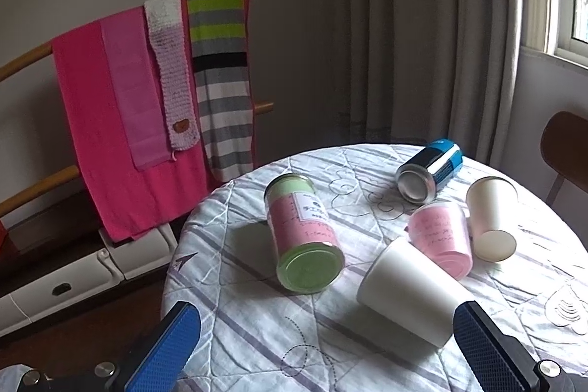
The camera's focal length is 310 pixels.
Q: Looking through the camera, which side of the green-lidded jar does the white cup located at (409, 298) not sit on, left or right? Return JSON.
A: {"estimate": "left"}
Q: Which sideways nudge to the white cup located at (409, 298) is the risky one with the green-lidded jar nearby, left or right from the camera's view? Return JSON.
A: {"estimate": "left"}
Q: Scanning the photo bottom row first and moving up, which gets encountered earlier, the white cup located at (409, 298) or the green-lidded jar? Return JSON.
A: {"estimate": "the white cup"}
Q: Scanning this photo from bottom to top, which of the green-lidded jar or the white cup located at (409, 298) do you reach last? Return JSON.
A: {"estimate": "the green-lidded jar"}
